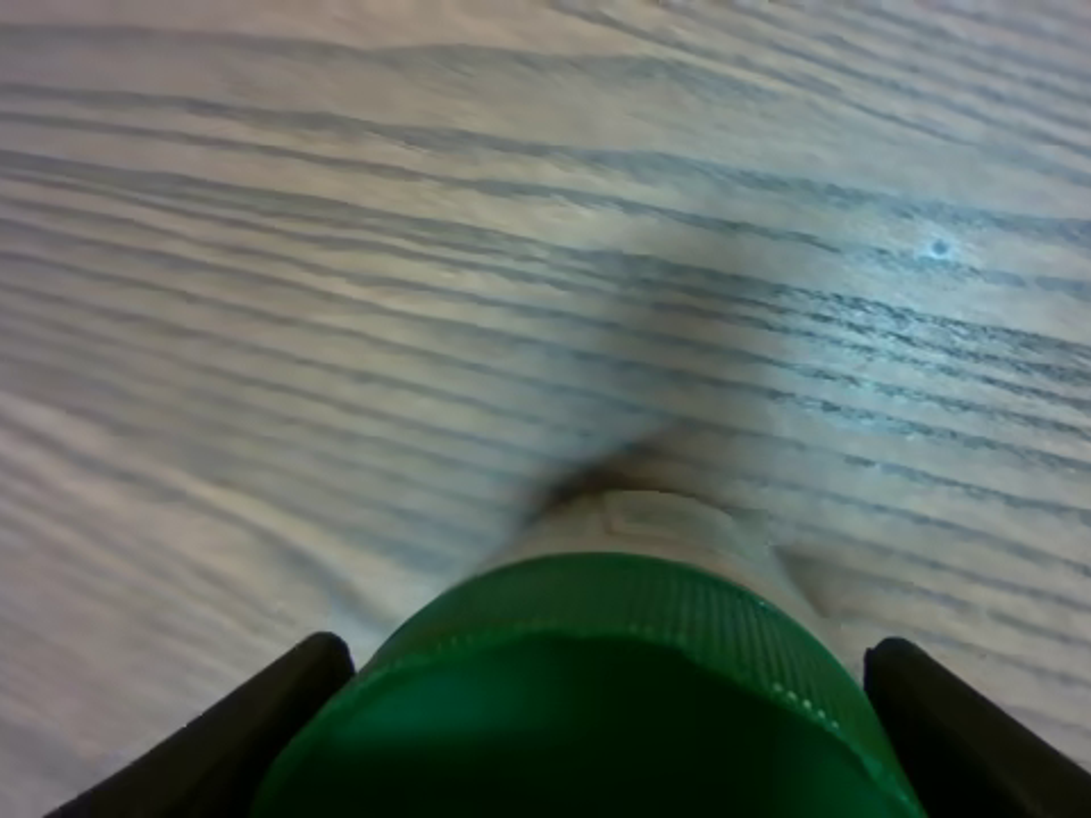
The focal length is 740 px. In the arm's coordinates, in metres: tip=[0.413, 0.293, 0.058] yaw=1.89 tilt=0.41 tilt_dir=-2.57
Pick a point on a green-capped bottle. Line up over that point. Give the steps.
Green-capped bottle: at (603, 669)
Spot straight below the gripper: (614, 676)
Error right in the picture: about 0.002 m
Error up in the picture: about 0.012 m
Picture right, in the arm's axes = (cos(yaw), sin(yaw)) = (cos(1.89), sin(1.89)) = (-0.314, 0.949)
Picture up, in the arm's axes = (-sin(yaw), cos(yaw)) = (-0.949, -0.314)
Move = error right * picture right + error up * picture up = 0.002 * (-0.314, 0.949) + 0.012 * (-0.949, -0.314) = (-0.012, -0.002) m
New position = tip + move = (0.413, 0.293) + (-0.012, -0.002) = (0.401, 0.291) m
Distance to move = sqrt((-0.012)^2 + (-0.002)^2) = 0.012 m
Lined up before moving (within 0.02 m)? 0.012 < 0.02, so yes
